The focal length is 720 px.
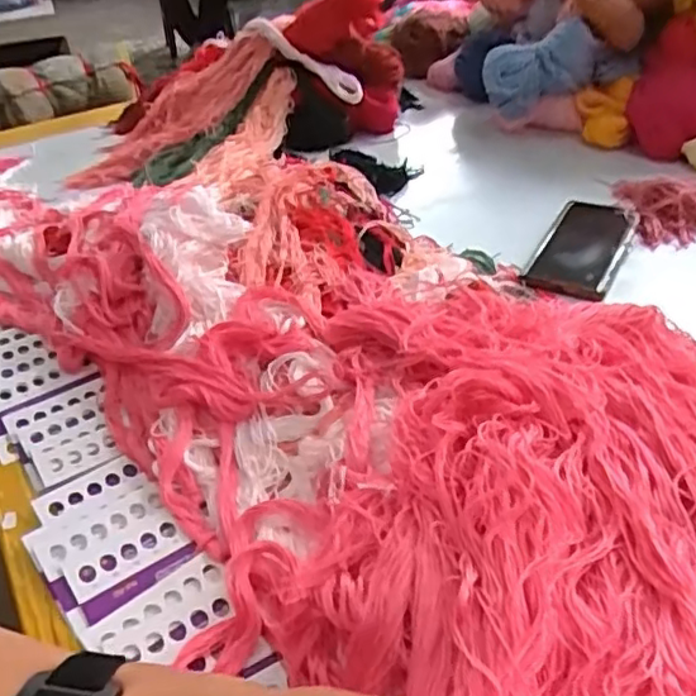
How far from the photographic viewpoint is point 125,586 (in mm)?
422

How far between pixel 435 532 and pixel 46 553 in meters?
0.25

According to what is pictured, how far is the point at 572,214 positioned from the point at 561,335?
0.990 ft

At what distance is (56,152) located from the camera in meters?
0.98

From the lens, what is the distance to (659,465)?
38.9cm

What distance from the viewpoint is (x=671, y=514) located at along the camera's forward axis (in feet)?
1.21

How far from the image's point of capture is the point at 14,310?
65.5 centimetres

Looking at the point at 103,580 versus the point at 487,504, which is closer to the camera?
the point at 487,504

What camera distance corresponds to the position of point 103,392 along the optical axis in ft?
1.84

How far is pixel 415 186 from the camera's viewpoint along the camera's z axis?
2.800 feet

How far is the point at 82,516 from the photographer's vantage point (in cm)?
46.5

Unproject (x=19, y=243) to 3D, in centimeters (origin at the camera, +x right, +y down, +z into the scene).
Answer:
(-34.1, -10.8, 73.3)

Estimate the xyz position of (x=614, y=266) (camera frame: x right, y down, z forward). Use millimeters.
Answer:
(242, -75, 673)

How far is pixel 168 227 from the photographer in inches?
24.21

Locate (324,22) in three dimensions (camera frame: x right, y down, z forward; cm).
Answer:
(-3.1, -41.7, 92.4)

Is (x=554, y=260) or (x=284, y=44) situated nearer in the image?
(x=554, y=260)

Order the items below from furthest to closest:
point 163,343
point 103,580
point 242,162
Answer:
1. point 242,162
2. point 163,343
3. point 103,580

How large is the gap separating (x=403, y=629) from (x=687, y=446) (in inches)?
7.09

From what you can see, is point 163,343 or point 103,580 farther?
point 163,343

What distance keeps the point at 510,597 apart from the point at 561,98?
746 mm

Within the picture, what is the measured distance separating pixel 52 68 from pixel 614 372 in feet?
6.23

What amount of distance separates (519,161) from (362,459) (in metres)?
0.61

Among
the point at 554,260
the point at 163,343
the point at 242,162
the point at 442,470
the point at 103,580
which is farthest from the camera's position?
the point at 242,162
